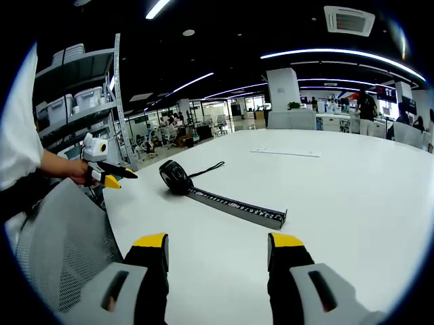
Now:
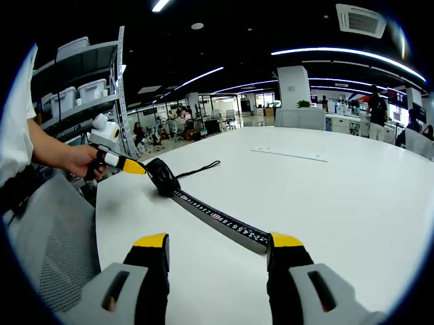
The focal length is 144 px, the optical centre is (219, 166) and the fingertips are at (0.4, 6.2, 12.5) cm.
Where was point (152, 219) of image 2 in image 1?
[168, 215]
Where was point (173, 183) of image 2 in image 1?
[187, 182]
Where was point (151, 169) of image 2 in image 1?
[166, 170]
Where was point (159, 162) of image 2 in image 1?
[173, 163]
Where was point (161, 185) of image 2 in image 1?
[175, 185]
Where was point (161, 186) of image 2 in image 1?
[174, 186]
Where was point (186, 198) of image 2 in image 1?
[202, 194]
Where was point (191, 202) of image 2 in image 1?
[209, 197]
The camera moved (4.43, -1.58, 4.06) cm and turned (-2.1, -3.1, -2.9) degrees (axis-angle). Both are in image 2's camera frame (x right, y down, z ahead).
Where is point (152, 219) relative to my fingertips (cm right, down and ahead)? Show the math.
In image 1: (168, 215)
Lens distortion: too large to triangulate
Estimated depth ≈ 25.3 cm
Right of the camera ≈ -13.6 cm
Down from the camera ≈ 10.5 cm
Offset = (right, down, depth) - fingertips = (-13.6, 10.5, 25.3) - (0.4, 6.2, 12.5) = (-14.0, 4.3, 12.8) cm
Between the fingers? no
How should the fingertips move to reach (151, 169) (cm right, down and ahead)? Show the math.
In image 1: (166, 170)
Lens distortion: too large to triangulate
Estimated depth ≈ 30.9 cm
Right of the camera ≈ -15.9 cm
Down from the camera ≈ 0.6 cm
Offset = (right, down, depth) - fingertips = (-15.9, 0.6, 30.9) - (0.4, 6.2, 12.5) = (-16.3, -5.6, 18.4) cm
Between the fingers? no
